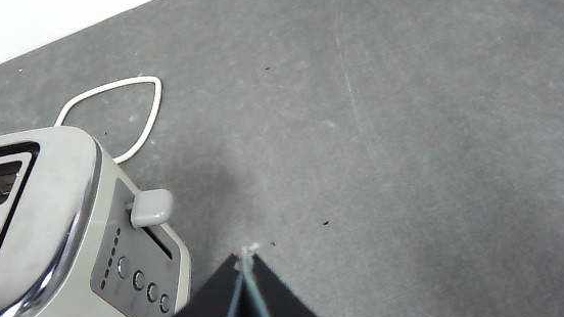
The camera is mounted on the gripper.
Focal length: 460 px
Could you estimate how far the toaster is from the fingertips of the gripper? Tell me briefly.
=> My estimate: 17.1cm.
Would the gripper have to move left or right to meet the grey button at <165, 303>? Tell me briefly.
=> That's left.
Based on the wrist camera, what up or down move of the end effector aligns it with the grey button at <165, 303>? Tell me briefly.
=> 14.5cm down relative to the gripper axis.
